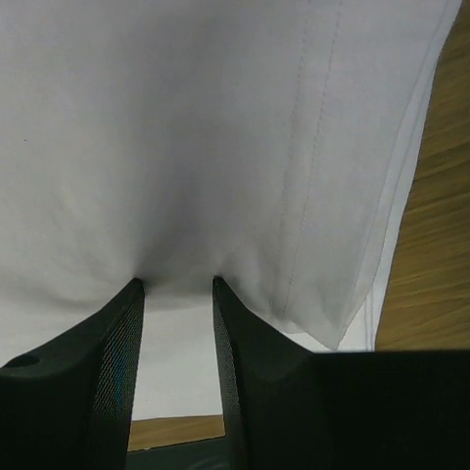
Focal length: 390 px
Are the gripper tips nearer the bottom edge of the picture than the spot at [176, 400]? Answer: no
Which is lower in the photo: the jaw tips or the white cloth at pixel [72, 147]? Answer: the jaw tips
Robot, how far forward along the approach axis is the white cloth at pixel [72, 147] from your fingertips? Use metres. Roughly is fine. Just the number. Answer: 0.01
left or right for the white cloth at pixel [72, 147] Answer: left
